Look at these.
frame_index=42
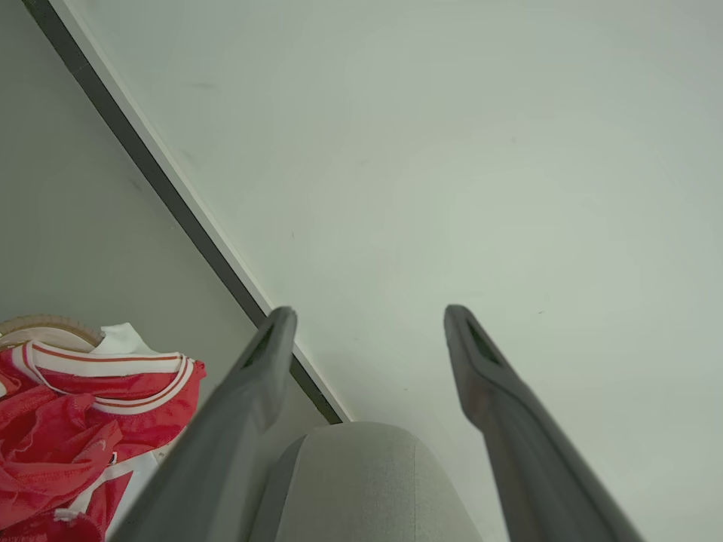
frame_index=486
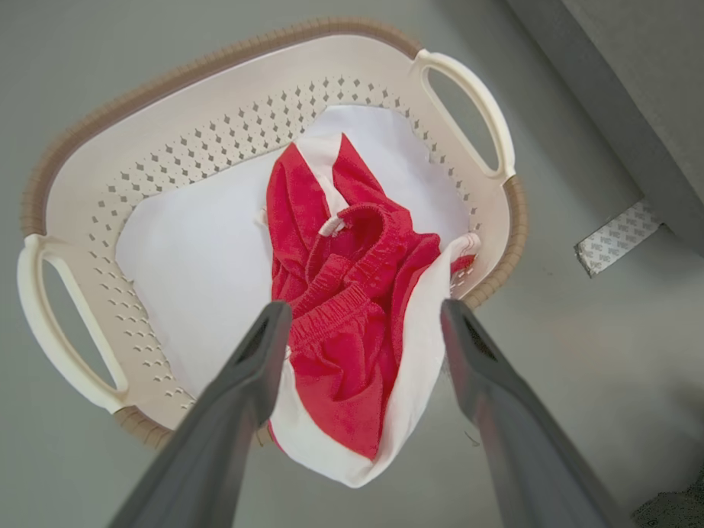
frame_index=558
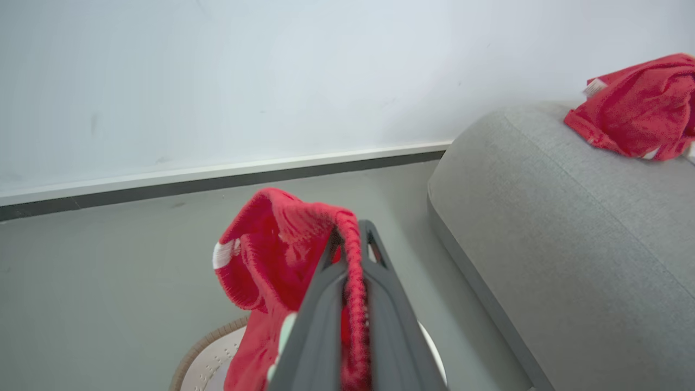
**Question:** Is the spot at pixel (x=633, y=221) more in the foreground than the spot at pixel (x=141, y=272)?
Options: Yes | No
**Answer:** Yes

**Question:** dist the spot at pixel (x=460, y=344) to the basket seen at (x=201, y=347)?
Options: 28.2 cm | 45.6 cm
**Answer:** 45.6 cm

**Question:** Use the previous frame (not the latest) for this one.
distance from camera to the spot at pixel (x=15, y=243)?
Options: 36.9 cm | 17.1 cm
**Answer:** 36.9 cm

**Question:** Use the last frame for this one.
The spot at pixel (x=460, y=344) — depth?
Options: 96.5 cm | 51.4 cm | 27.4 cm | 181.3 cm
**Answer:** 51.4 cm

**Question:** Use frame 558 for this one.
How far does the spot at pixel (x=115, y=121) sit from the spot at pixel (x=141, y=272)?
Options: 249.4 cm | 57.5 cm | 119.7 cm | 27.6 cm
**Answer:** 27.6 cm

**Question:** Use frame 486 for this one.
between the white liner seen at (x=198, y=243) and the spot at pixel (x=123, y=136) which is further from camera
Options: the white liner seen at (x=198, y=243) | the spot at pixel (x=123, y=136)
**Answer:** the white liner seen at (x=198, y=243)

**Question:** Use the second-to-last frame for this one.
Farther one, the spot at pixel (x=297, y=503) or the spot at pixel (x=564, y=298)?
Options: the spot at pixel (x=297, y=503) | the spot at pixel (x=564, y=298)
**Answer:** the spot at pixel (x=564, y=298)

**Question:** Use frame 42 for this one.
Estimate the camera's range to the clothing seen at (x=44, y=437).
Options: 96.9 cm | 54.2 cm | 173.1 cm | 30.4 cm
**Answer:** 30.4 cm

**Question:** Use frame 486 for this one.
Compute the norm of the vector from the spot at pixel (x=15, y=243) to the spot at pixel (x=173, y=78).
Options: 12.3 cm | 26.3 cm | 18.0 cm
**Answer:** 26.3 cm

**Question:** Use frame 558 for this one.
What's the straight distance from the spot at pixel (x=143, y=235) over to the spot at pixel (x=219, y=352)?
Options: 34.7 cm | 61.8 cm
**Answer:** 34.7 cm

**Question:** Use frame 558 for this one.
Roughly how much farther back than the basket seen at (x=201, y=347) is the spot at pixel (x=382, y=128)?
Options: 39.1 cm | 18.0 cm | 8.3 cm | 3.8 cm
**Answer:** 39.1 cm

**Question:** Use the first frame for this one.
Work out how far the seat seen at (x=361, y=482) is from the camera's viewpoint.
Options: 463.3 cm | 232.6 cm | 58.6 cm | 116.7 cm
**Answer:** 58.6 cm

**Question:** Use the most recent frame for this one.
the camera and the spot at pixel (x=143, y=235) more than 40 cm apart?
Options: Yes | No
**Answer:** Yes

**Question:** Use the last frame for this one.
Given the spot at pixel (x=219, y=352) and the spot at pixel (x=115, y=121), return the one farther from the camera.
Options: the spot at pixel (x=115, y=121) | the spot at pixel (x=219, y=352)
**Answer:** the spot at pixel (x=115, y=121)

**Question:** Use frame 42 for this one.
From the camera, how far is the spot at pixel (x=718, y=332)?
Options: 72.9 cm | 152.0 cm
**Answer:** 72.9 cm

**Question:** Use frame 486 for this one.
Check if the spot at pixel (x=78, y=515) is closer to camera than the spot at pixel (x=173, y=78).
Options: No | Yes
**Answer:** No

